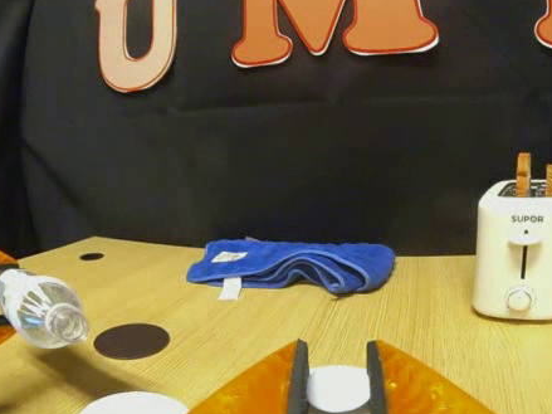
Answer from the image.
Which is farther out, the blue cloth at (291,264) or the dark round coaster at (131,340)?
the blue cloth
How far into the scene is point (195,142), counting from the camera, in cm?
approximately 74.8 centimeters
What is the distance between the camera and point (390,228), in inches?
approximately 24.9 inches
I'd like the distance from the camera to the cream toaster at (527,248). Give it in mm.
approximately 338 millimeters
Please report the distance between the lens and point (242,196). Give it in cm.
approximately 74.2 centimeters
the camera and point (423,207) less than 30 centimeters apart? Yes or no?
no
